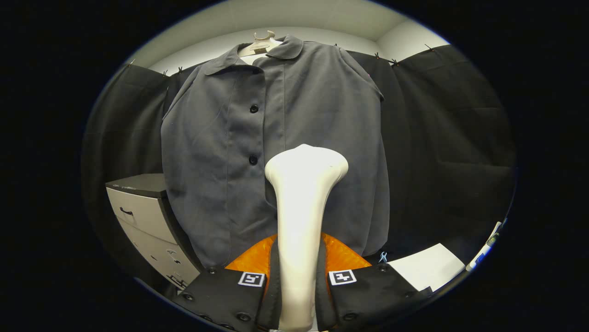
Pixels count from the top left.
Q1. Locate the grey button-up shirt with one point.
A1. x=275, y=138

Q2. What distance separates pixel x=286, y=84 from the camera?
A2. 0.234 meters

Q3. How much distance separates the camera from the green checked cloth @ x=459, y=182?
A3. No green checked cloth in view

